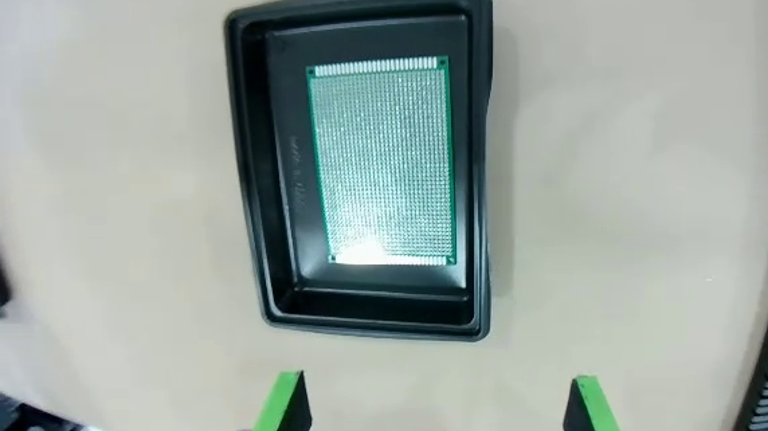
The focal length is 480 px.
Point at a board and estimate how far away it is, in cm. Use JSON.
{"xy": [386, 160], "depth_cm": 26.6}
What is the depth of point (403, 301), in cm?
29.3
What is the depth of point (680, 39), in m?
0.213
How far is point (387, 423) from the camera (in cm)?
34.8
